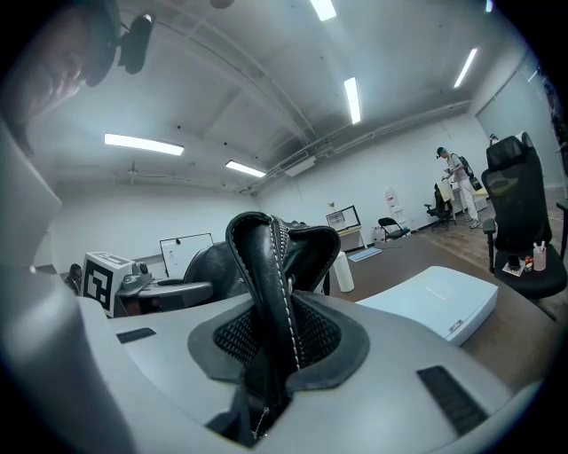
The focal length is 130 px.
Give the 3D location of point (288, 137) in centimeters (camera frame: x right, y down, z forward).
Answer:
(14.6, -228.7, 319.3)

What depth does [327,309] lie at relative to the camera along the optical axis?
0.267 ft

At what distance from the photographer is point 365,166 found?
3218 mm

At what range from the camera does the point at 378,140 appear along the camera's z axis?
2.930 m

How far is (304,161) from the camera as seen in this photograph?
11.631ft

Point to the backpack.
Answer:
(271,293)

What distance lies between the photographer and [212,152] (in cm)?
267.4

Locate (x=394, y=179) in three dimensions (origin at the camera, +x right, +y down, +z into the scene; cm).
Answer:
(292.0, -117.2, 283.6)

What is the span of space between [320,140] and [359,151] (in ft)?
4.367

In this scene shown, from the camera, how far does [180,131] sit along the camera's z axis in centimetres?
181.0

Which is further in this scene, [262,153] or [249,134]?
[262,153]

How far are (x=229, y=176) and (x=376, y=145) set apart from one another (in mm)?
4380

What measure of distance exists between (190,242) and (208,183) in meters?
1.651

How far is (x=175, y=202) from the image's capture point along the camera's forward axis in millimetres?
2660

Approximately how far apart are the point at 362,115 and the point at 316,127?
130.8 centimetres

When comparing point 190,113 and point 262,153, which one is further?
point 262,153

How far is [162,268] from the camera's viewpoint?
2012 millimetres

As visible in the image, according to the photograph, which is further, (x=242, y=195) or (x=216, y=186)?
(x=242, y=195)
